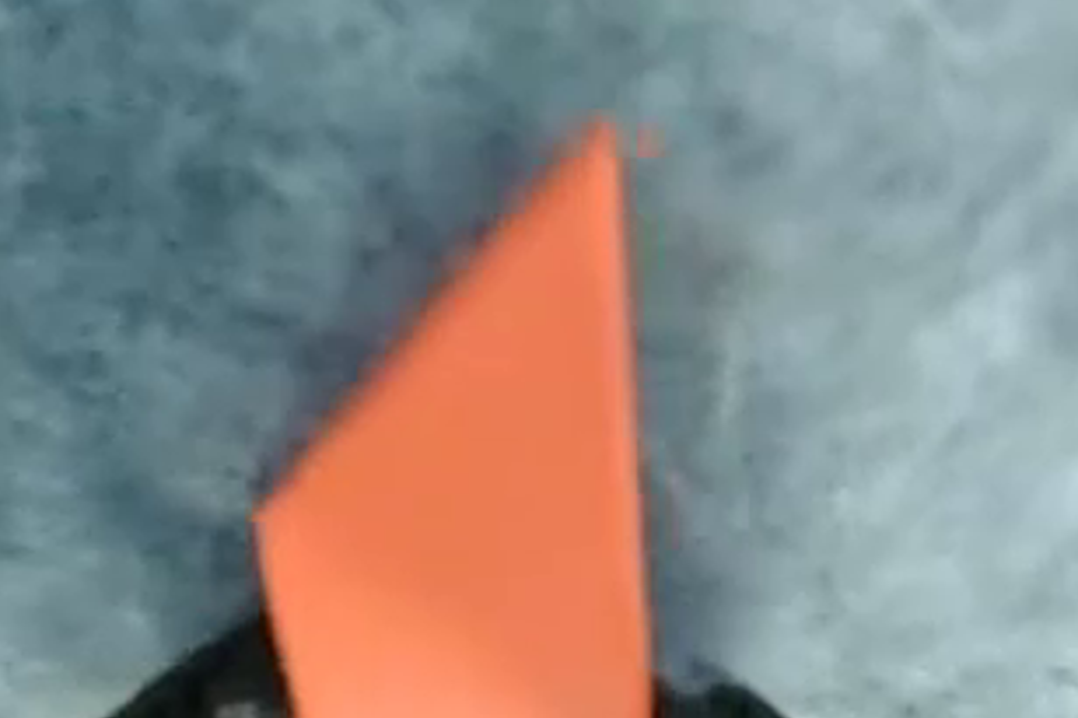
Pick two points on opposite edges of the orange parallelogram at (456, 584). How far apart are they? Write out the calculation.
True span ≈ 2.3 cm
Endpoints: (265, 596), (645, 573)
Span in the image = √((645 - 265)² + (596 - 573)²) = 381 px
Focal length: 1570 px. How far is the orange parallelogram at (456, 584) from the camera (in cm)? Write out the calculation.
Distance = focal length · true span / span in the image = 1570 · 2.3 / 381 = 9.5 cm
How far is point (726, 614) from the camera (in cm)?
10.5
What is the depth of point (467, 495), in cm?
9.3
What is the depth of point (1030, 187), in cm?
9.2
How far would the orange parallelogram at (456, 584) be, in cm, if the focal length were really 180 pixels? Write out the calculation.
Distance = focal length · true span / span in the image = 180 · 2.3 / 381 = 1.1 cm
